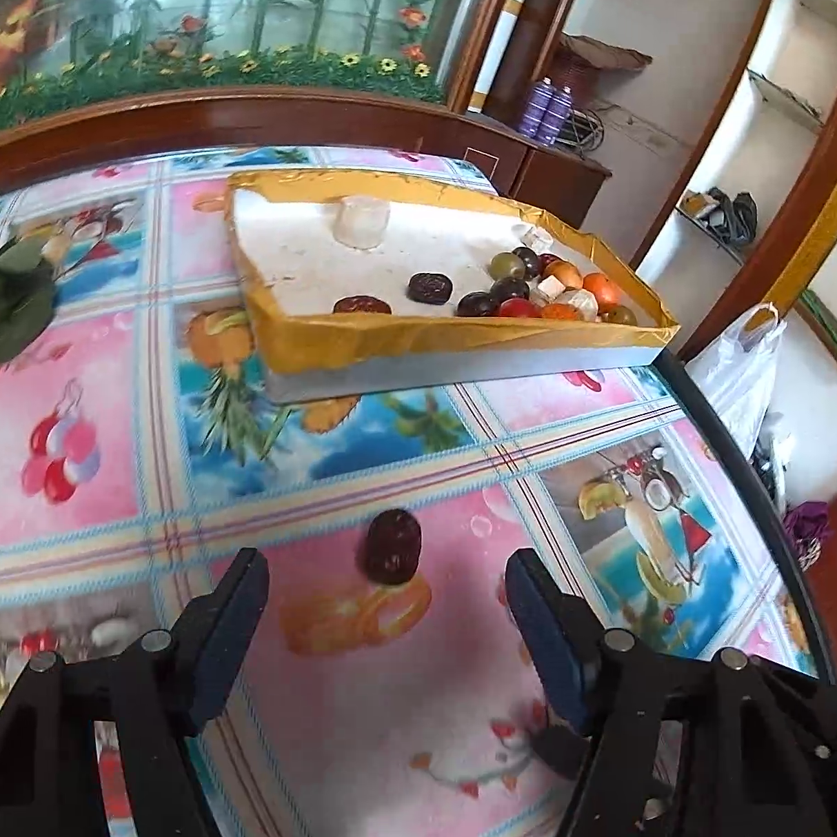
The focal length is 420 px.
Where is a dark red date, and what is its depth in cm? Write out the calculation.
Position in the image: (394, 547)
Edges: (378, 585), (405, 508)
Apparent size = sqrt((405 - 378)**2 + (585 - 508)**2) = 82 px
True size ~ 2.8 cm
Depth = focal length * true size / apparent size = 420 * 2.8 / 82 = 14.3 cm
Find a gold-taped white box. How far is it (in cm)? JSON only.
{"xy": [459, 337], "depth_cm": 17.3}
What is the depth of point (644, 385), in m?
0.27
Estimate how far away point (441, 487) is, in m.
0.18
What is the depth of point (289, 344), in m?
0.15
